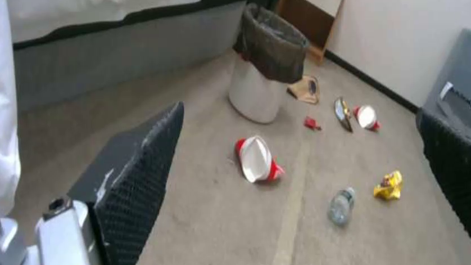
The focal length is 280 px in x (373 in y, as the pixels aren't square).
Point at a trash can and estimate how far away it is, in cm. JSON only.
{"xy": [270, 45], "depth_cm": 88.9}
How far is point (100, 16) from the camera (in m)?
0.539
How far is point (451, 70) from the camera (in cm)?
182.7
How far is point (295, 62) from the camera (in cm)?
94.4
